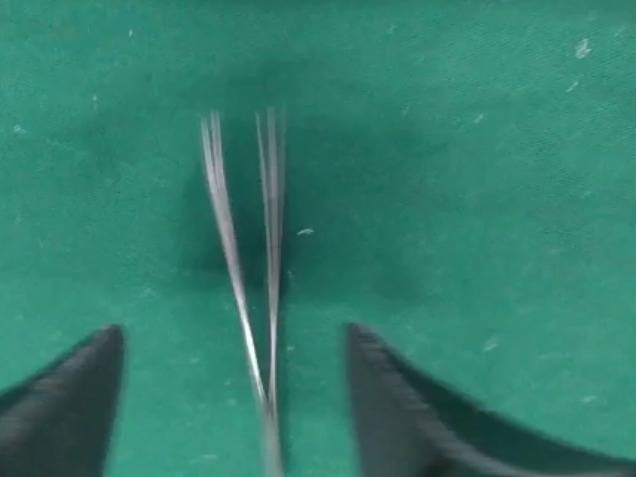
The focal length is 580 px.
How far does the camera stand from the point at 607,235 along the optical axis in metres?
0.16

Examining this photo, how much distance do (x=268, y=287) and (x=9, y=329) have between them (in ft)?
0.31

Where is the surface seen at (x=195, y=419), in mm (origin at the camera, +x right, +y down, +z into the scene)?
(-44, 65, 203)

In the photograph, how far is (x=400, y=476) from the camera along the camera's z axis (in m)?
0.09

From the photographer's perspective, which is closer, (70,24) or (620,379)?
(70,24)

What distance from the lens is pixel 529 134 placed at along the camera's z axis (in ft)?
0.47

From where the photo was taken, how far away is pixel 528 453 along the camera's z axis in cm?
7.0

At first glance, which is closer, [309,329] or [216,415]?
[309,329]

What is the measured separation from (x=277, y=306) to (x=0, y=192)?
8.9 cm

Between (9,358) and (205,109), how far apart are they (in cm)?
12.2

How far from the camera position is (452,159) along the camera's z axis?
5.85 inches

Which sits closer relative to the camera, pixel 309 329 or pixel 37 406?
pixel 37 406

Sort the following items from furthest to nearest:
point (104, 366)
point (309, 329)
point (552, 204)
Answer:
point (309, 329) → point (552, 204) → point (104, 366)

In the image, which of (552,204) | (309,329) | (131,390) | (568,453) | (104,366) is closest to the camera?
(568,453)

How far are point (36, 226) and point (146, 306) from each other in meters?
0.04

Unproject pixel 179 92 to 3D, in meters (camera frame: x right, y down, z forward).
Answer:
(-0.035, -0.037, 0.144)

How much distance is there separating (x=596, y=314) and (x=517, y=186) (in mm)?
47

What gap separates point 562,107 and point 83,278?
0.466 ft

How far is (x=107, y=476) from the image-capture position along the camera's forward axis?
0.22m

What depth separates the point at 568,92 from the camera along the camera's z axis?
0.455 ft

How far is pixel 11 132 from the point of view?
0.15 m

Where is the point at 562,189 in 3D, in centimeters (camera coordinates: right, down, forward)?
(6.1, -1.2, 15.1)

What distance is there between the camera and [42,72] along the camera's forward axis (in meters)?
0.14
